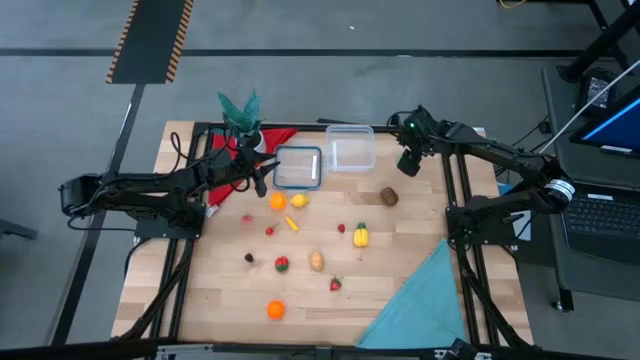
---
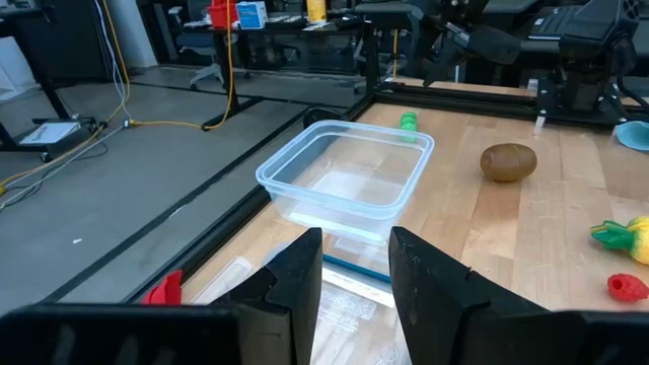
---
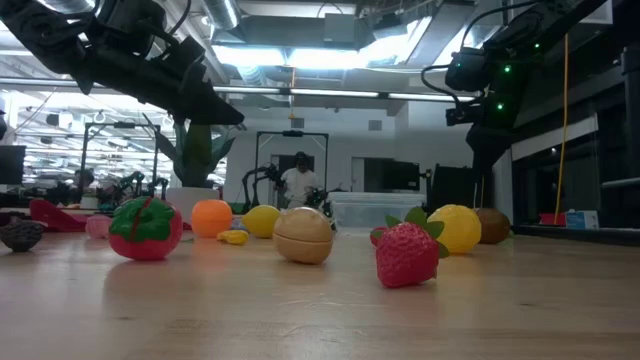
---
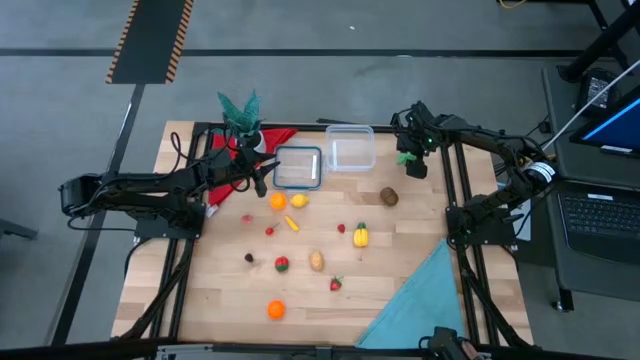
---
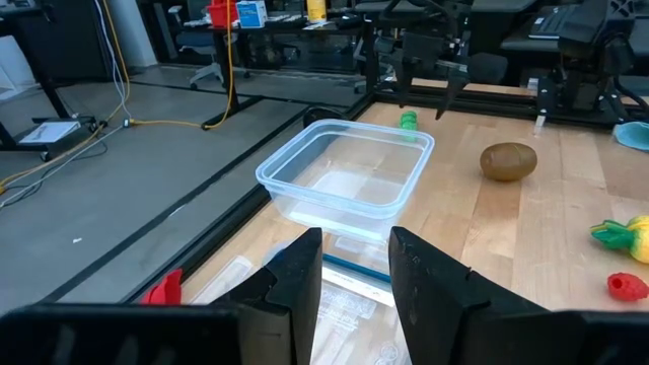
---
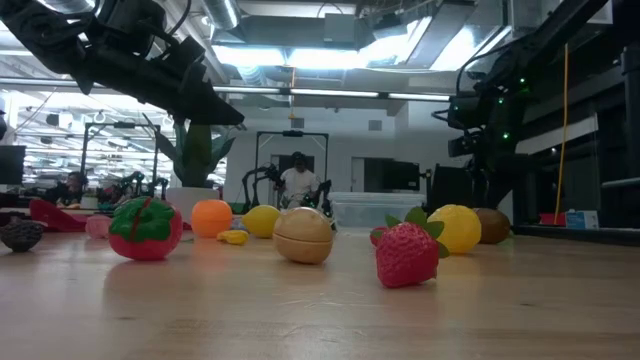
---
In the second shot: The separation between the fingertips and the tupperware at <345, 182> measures 34.2 centimetres.
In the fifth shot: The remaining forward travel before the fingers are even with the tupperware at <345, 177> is 33.7 centimetres.
